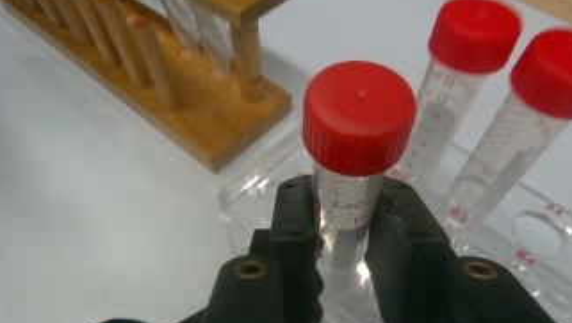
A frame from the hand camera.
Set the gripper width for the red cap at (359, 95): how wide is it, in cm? My estimate is 1.7 cm.
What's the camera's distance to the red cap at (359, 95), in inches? I'd say 2.4 in.
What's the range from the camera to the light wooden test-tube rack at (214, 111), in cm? Around 22.8 cm.
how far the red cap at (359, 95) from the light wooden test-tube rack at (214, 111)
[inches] Roughly 7.1 in in a straight line.
